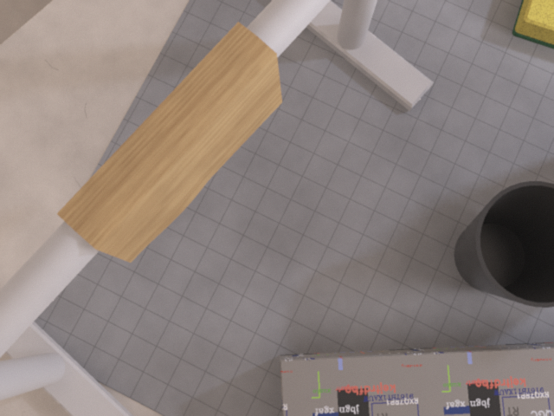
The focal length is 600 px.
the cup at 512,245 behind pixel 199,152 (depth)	0.16 m
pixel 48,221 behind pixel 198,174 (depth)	0.14 m
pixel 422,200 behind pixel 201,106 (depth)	0.18 m
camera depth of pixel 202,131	0.32 m
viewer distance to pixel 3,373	0.37 m
